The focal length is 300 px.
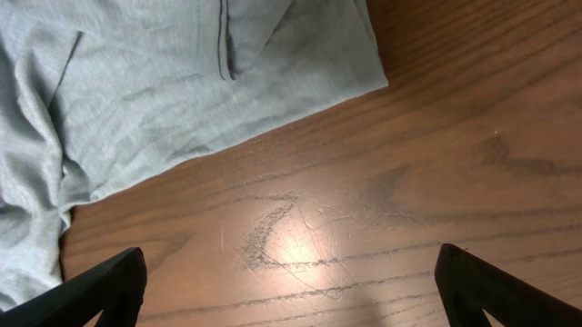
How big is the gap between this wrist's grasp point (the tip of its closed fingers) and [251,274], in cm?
13.4

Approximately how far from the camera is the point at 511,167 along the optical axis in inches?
6.88

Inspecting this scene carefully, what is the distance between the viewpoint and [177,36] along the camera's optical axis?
19.1cm

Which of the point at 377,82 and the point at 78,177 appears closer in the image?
the point at 377,82

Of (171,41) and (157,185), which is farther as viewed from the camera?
(157,185)

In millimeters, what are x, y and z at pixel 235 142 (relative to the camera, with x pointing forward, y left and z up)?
(200, 36, 14)

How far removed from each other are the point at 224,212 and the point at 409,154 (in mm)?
131

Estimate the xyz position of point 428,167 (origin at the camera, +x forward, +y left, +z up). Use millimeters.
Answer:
(182, -87, -3)

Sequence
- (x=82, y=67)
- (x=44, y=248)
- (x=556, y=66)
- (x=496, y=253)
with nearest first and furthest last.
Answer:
(x=556, y=66) → (x=496, y=253) → (x=82, y=67) → (x=44, y=248)

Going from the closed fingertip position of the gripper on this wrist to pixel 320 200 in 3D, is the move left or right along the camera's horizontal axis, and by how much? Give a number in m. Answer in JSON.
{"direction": "right", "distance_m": 0.022}

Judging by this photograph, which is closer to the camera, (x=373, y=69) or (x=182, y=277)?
(x=373, y=69)

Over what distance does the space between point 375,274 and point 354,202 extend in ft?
0.177

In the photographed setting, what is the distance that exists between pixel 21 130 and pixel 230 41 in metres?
0.179

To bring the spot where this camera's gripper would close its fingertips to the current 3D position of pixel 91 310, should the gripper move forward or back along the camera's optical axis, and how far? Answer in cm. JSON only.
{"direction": "back", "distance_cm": 2.4}

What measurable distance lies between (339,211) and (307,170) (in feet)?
0.114

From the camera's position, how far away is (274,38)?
182 millimetres

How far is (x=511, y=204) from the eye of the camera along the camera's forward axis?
0.179m

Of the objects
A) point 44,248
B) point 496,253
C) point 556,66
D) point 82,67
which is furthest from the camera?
point 44,248

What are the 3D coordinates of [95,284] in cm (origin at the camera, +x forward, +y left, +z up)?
(7.1, 4.7, -3.0)

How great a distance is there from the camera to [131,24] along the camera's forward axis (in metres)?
0.194

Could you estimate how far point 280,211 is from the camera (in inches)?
8.03

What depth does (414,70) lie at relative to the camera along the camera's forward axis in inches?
6.82

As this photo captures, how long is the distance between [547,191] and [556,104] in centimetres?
5.1

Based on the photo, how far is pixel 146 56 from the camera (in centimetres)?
19.7

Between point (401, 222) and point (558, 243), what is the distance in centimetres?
9.3

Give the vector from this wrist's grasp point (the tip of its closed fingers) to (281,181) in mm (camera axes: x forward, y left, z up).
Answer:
(105, 4, 22)

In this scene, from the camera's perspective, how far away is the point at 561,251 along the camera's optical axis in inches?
7.06
